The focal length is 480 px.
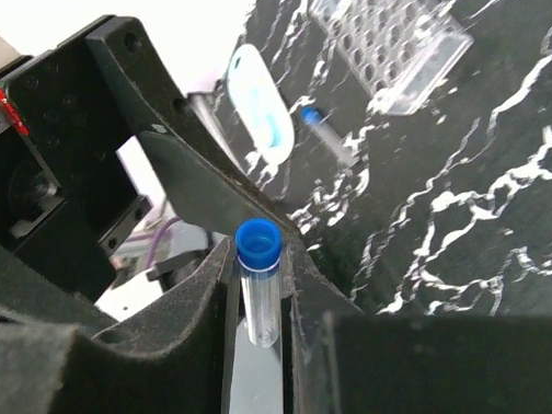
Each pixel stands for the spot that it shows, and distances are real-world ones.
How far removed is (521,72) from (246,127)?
0.356 metres

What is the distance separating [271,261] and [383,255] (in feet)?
1.018

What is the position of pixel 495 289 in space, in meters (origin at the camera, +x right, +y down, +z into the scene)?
(0.159, 0.060, 0.341)

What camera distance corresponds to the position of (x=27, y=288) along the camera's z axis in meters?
0.151

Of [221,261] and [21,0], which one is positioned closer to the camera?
[221,261]

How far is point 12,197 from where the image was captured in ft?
0.590

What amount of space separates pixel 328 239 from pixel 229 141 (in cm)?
22.7

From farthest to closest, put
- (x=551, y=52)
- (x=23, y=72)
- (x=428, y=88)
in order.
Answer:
1. (x=428, y=88)
2. (x=551, y=52)
3. (x=23, y=72)

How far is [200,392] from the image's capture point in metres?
0.071

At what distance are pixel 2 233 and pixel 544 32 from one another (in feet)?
1.047

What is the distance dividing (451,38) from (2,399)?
370 mm

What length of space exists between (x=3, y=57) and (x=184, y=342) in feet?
0.514

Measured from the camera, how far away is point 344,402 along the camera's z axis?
0.031 m

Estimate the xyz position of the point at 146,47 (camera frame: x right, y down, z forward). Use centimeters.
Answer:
(-5.3, -6.5, 19.3)

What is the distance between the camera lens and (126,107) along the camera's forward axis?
20.1cm

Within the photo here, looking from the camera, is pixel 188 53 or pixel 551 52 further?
pixel 188 53

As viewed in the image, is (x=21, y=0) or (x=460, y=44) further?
(x=21, y=0)

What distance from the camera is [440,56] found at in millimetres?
352

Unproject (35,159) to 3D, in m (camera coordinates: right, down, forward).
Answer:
(-0.093, -0.018, 0.184)

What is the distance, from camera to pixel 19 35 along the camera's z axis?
0.533 metres

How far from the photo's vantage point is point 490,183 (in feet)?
1.101

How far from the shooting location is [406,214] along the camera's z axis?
402 millimetres

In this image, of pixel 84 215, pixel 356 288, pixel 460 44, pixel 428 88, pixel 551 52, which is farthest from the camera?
pixel 356 288
